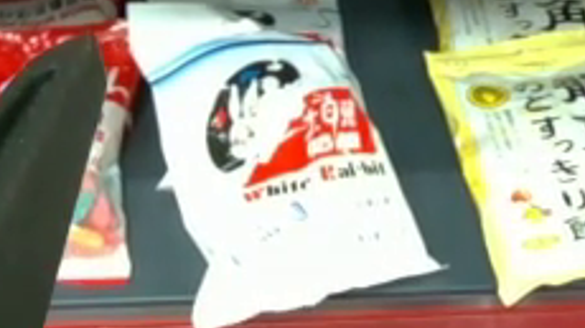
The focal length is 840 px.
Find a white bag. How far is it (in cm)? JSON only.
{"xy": [281, 153], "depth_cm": 46.9}
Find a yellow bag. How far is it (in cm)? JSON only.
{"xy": [558, 153], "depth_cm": 50.1}
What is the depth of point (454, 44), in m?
0.577
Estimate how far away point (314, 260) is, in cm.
43.8
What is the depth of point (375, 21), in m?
0.608
